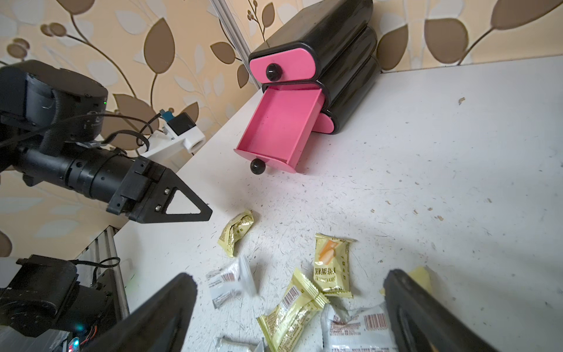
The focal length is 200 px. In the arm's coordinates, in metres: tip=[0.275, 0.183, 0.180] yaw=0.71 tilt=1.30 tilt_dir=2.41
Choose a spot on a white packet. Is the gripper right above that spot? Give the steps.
White packet: pixel (229, 281)
Spot straight below the gripper: (352, 341)
Offset right in the image ≈ -0.178 m
Offset up in the image ≈ 0.080 m
Image right, in the arm's axes = (cos(yaw), sin(yaw)) = (cos(0.71), sin(0.71)) = (0.758, 0.652)
Image up, in the arm's axes = (-sin(yaw), cos(yaw)) = (-0.652, 0.758)
Move = offset right × image right + offset up × image up = -0.178 × (0.758, 0.652) + 0.080 × (-0.652, 0.758) = (-0.187, -0.055) m
Target = tip + move = (0.275, 0.183) + (-0.187, -0.055) = (0.088, 0.128) m
Distance to move = √((-0.187)² + (-0.055)²) = 0.195 m
Lined up (within 0.02 m)? 0.195 ≥ 0.02, so no
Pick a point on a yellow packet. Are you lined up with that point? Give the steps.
Yellow packet: pixel (235, 230)
Spot straight below the gripper: (352, 341)
Offset right in the image ≈ -0.171 m
Offset up in the image ≈ 0.154 m
Image right, in the arm's axes = (cos(yaw), sin(yaw)) = (cos(0.71), sin(0.71)) = (0.758, 0.652)
Image up, in the arm's axes = (-sin(yaw), cos(yaw)) = (-0.652, 0.758)
Move = offset right × image right + offset up × image up = -0.171 × (0.758, 0.652) + 0.154 × (-0.652, 0.758) = (-0.230, 0.005) m
Target = tip + move = (0.275, 0.183) + (-0.230, 0.005) = (0.045, 0.188) m
Distance to move = √((-0.230)² + 0.005²) = 0.230 m
Lined up (within 0.02 m)? 0.230 ≥ 0.02, so no
